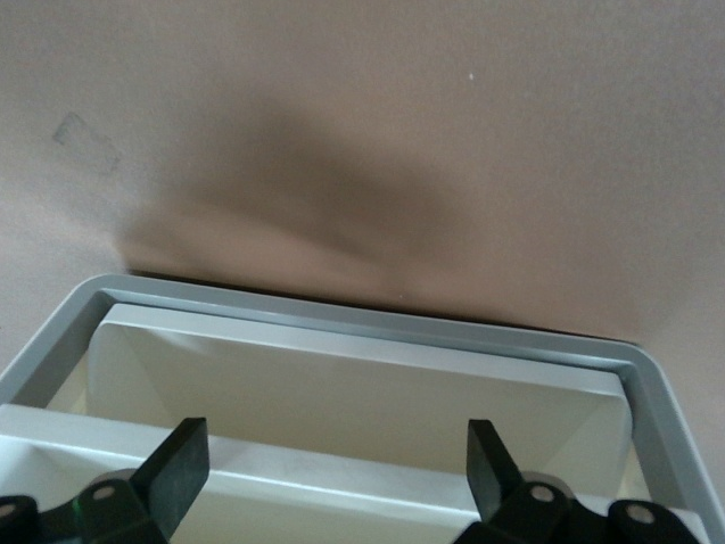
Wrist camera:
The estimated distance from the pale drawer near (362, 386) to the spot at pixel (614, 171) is 14.9 centimetres.
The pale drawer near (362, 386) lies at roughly 22.7 centimetres from the camera.
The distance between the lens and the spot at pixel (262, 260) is 21.1 centimetres.
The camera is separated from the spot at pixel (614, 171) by 15.1 centimetres.
